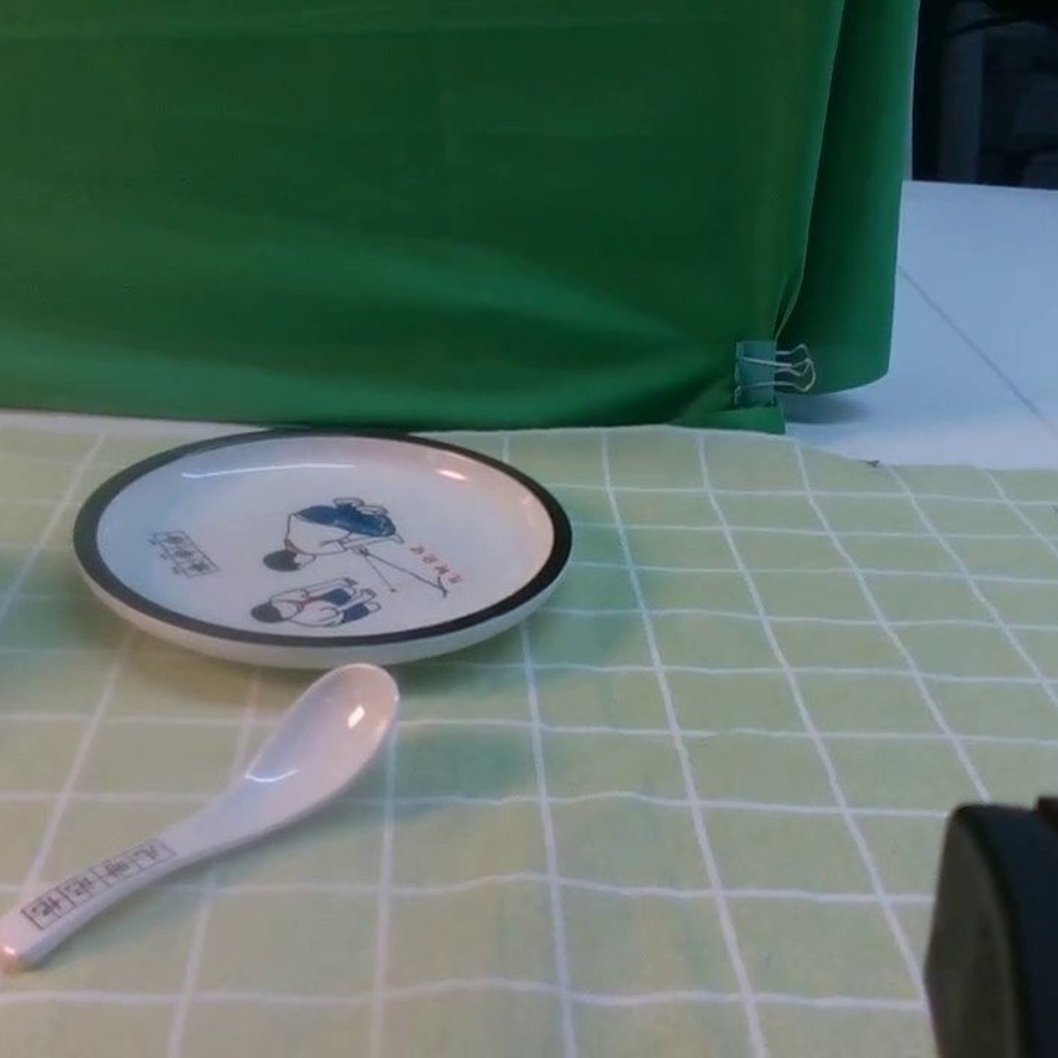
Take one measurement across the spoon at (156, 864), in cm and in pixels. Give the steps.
Physical size ≈ 13.2 cm
Edges: (15, 970), (395, 686)
Size in pixels = √((395 - 15)² + (970 - 686)²) = 474 px
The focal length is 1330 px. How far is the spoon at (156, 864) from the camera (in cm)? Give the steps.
Distance = focal length × physical size / size in pixels = 1330 × 13.2 / 474 = 37.0 cm
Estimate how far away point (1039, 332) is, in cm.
92.3
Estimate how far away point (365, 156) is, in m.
0.619
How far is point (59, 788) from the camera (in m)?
0.402
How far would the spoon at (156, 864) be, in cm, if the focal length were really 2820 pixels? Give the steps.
Distance = focal length × physical size / size in pixels = 2820 × 13.2 / 474 = 78.5 cm
